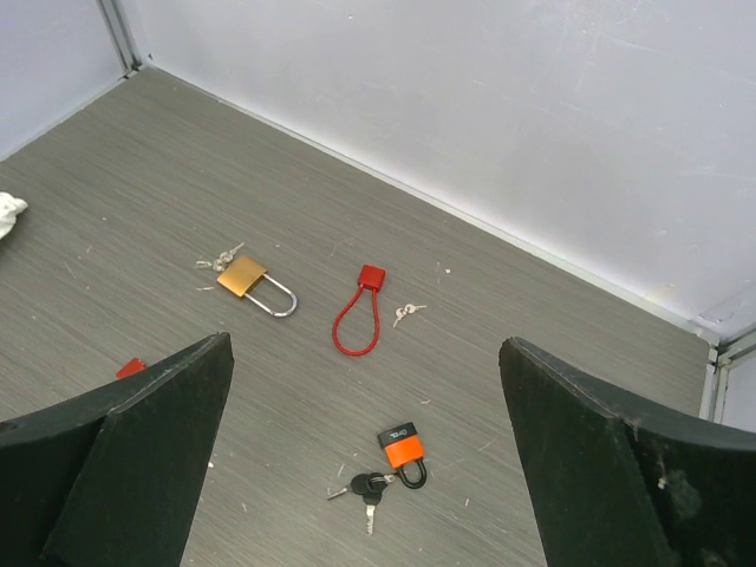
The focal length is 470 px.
[request] Width of the orange padlock at x=399, y=442 please.
A: 42 millimeters
B: 71 millimeters
C: 25 millimeters
D: 120 millimeters
[reply] A
[request] What is the Euclidean distance between the key at x=371, y=499 and the orange padlock at x=399, y=442?
A: 121 millimeters
B: 41 millimeters
C: 70 millimeters
[reply] C
[request] Along its longest axis, how long is the orange padlock at x=399, y=442?
A: 127 millimeters
B: 74 millimeters
[reply] B
